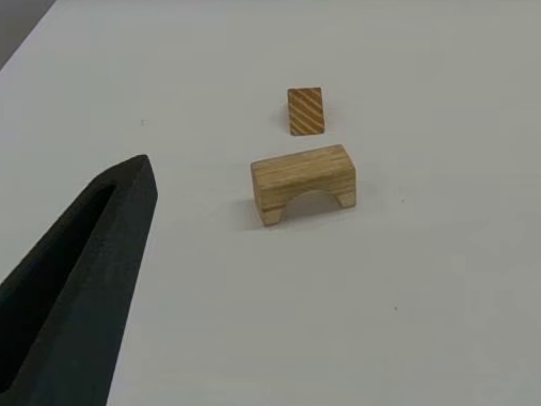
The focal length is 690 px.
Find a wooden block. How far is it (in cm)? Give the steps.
Pixel: (313, 170)
Opposite edges: (254, 195), (354, 172)
Apparent size = sqrt((354 - 254)^2 + (195 - 172)^2) = 103 px
Physical size: about 6.1 cm
Depth = focal length * physical size / apparent size = 690 * 6.1 / 103 = 40.9 cm
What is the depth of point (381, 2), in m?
0.67
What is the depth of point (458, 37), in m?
0.61
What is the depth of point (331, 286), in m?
0.39
